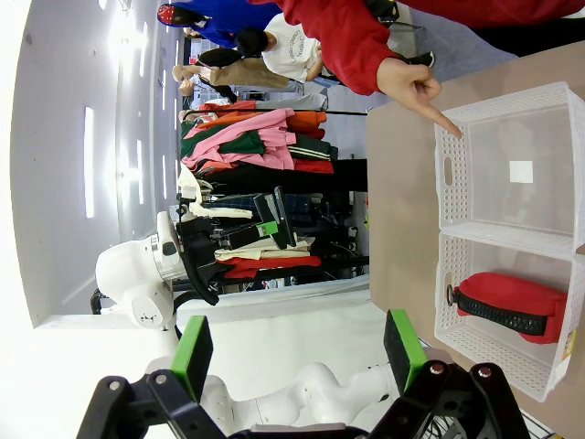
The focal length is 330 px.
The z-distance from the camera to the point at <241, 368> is 169 centimeters.
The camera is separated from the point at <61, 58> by 219 centimeters.
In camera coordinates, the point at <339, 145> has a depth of 330 centimeters.
